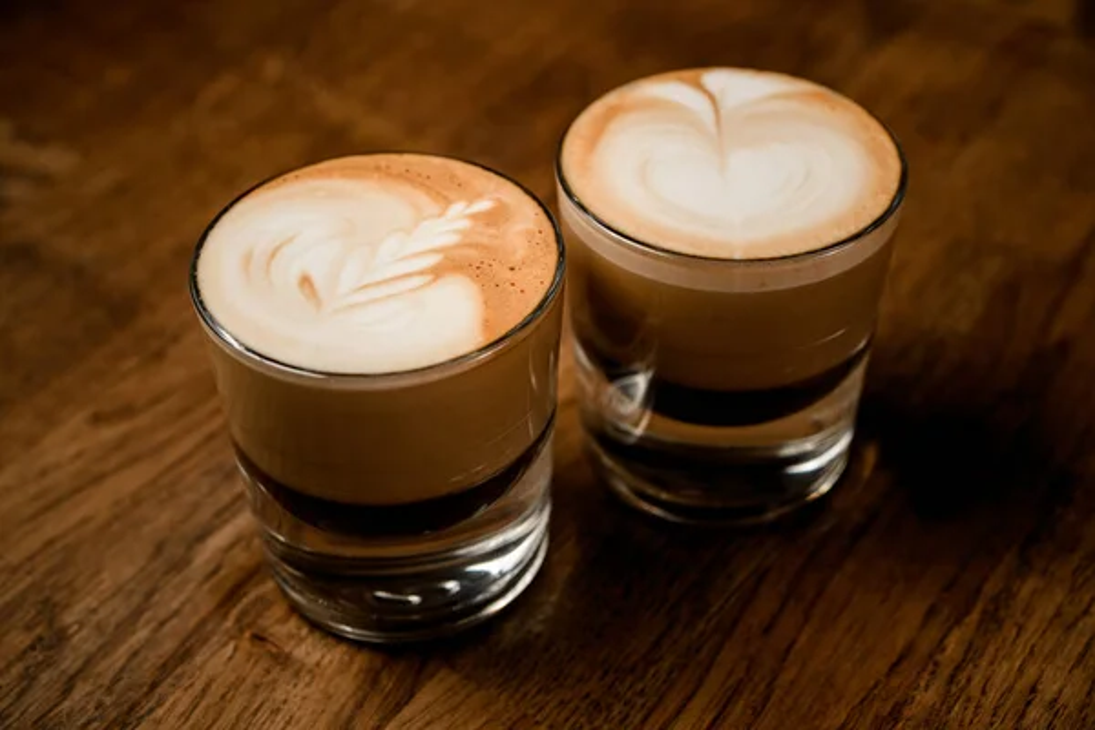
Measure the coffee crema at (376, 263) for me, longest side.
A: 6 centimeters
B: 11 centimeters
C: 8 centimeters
C: 8 centimeters
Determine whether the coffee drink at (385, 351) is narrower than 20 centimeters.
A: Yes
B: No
A: Yes
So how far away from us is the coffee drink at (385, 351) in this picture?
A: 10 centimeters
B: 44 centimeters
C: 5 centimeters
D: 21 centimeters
B: 44 centimeters
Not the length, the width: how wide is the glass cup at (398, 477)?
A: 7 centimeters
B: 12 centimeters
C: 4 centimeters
A: 7 centimeters
